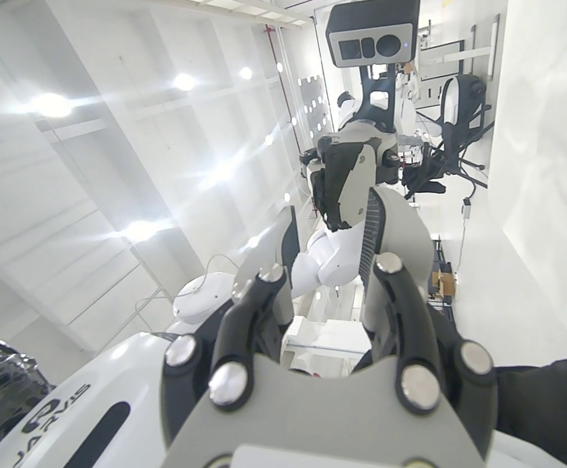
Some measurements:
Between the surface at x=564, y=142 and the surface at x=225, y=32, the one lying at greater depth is the surface at x=225, y=32.
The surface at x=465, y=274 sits 3.20 m from the camera.
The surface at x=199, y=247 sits 5.57 m from the camera.
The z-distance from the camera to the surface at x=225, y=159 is 5.74 m.
